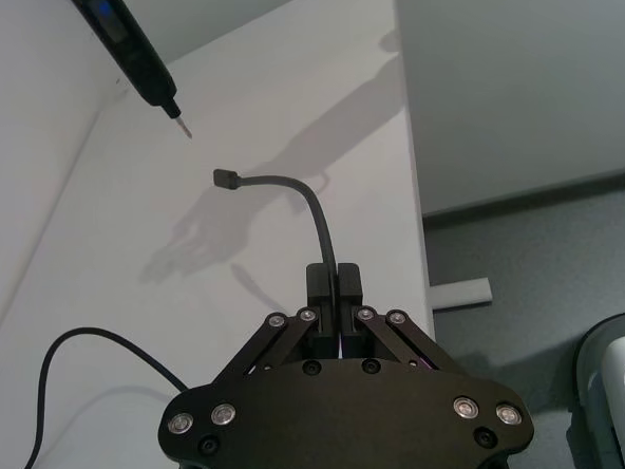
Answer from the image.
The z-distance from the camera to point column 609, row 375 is 73.7 centimeters.
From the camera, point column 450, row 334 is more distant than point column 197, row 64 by 40.4 centimeters.
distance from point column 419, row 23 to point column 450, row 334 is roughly 77.4 centimeters
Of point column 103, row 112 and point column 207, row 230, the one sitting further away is point column 103, row 112.
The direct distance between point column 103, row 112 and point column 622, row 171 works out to 130.7 centimeters.
